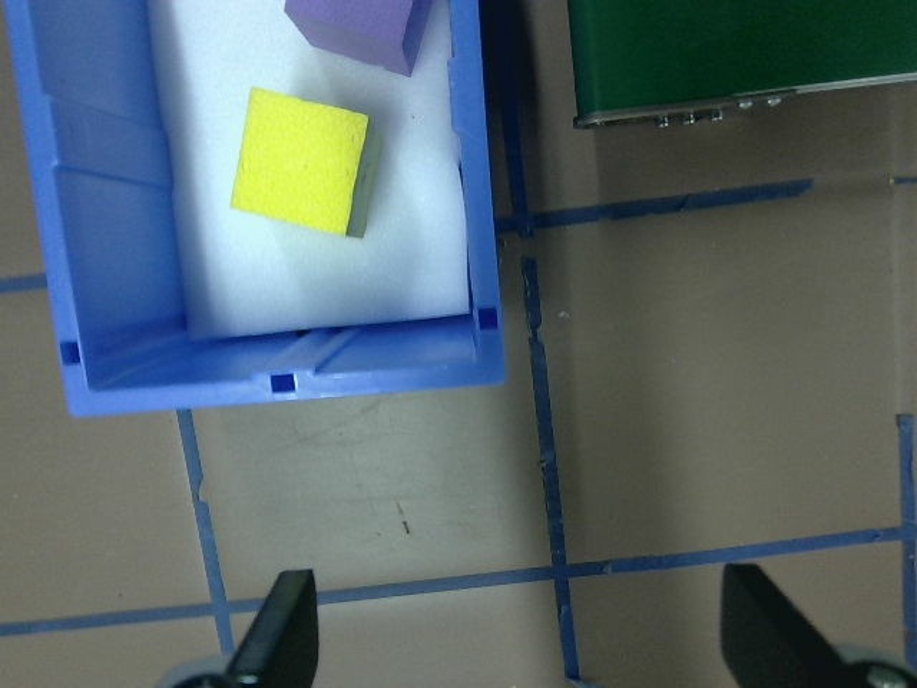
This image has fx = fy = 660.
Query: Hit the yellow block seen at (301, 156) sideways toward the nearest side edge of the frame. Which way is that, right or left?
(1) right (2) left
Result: (2)
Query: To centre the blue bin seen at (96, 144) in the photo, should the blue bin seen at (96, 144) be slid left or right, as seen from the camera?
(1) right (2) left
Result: (1)
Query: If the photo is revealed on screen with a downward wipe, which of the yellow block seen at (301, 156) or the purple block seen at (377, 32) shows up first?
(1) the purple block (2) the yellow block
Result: (1)
